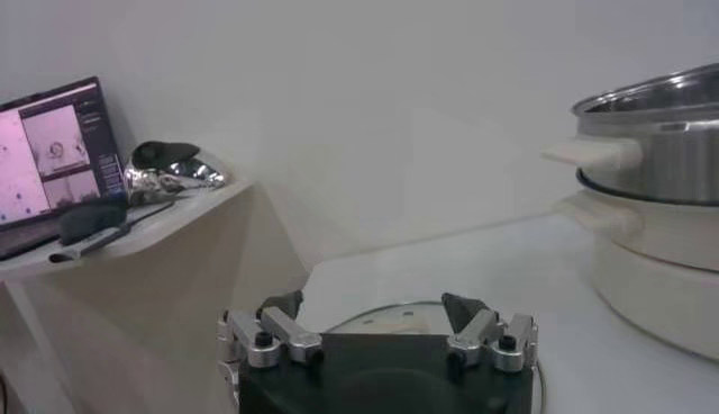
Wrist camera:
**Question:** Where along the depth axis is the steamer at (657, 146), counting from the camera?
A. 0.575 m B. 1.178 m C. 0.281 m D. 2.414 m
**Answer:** C

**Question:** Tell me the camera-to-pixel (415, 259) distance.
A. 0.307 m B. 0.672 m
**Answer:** B

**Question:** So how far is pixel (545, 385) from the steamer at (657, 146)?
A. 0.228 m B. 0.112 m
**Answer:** A

